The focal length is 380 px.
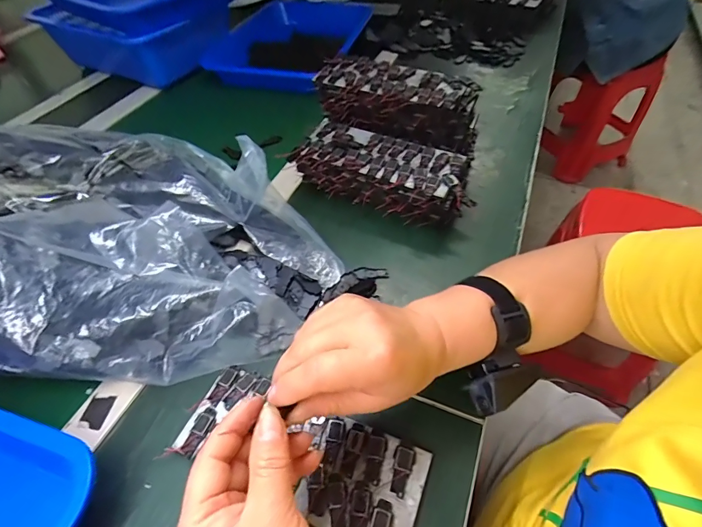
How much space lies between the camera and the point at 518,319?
0.290m

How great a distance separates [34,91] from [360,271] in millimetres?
2112

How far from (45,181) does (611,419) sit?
721mm

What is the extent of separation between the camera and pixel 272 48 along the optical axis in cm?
77.4

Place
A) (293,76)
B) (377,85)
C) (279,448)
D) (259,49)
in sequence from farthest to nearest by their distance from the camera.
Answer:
(259,49) → (293,76) → (377,85) → (279,448)

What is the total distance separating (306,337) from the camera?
9.38 inches

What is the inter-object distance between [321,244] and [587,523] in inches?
12.67

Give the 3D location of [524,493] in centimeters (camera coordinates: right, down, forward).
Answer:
(17.3, 22.9, 37.5)

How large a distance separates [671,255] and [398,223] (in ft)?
0.881

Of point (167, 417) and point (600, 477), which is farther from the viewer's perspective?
point (167, 417)

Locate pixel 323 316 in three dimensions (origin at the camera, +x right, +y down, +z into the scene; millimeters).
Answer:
(-18, 35, 248)

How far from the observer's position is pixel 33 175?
394 millimetres

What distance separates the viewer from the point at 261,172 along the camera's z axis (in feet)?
1.300

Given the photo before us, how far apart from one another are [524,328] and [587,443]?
229 millimetres

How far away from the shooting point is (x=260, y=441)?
0.206m

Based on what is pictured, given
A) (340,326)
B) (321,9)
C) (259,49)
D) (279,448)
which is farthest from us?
(321,9)

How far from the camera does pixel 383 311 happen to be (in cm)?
24.9

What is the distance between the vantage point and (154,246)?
302mm

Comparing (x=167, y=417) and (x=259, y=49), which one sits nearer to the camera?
(x=167, y=417)

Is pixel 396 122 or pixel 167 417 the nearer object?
pixel 167 417

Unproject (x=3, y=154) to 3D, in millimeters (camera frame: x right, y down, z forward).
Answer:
(-369, -116, 401)

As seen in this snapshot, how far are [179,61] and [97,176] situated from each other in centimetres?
39.7

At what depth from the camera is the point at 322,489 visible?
28.4 centimetres
